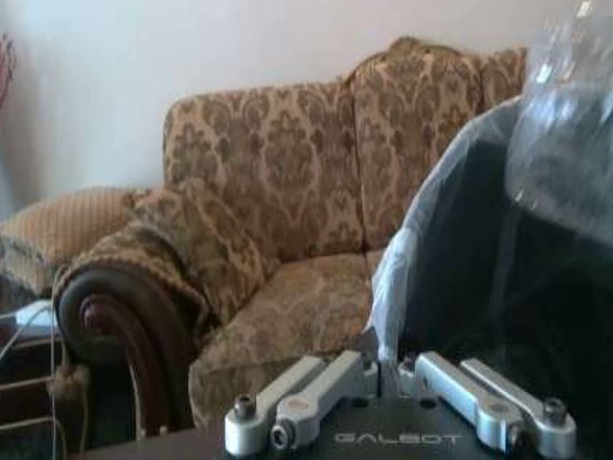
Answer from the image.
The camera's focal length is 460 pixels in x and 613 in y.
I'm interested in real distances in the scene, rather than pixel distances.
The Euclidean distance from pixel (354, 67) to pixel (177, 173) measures 2.8 feet.
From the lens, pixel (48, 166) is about 7.1 feet away.
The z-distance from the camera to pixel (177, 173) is 6.0 feet.
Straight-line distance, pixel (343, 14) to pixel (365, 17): 0.3 feet.
